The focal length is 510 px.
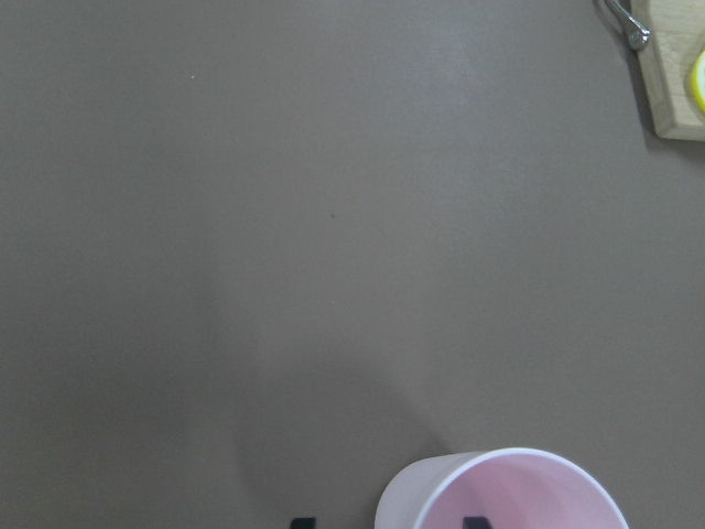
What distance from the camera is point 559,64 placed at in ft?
1.019

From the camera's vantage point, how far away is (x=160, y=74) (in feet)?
0.858

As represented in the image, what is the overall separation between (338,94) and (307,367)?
14.7 centimetres

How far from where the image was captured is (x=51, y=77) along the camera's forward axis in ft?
0.822

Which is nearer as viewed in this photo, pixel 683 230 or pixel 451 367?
pixel 451 367

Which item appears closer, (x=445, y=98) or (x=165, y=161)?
(x=165, y=161)

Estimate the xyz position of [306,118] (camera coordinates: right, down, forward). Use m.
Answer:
(-0.024, -0.079, 0.270)

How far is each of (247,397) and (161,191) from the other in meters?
0.106

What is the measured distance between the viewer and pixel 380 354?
0.802ft

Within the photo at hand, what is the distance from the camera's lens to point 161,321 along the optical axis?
231 millimetres

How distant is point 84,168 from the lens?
0.794ft

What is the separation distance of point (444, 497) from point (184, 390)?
125 mm

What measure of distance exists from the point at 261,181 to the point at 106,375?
114 millimetres

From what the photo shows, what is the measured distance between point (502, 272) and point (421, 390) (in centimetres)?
7.6

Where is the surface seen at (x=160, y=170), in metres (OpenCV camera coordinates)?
(-0.093, -0.047, 0.248)

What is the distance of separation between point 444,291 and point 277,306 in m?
0.084

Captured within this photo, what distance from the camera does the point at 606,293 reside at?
0.275 metres

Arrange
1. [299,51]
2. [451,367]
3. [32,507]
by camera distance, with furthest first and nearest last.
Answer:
1. [299,51]
2. [451,367]
3. [32,507]

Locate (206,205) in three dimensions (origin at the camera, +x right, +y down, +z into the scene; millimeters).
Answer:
(-71, -30, 248)

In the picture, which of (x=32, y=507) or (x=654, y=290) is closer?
(x=32, y=507)

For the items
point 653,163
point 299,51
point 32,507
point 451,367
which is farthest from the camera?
point 653,163

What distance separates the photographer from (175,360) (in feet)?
0.746

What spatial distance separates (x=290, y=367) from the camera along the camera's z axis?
235 millimetres
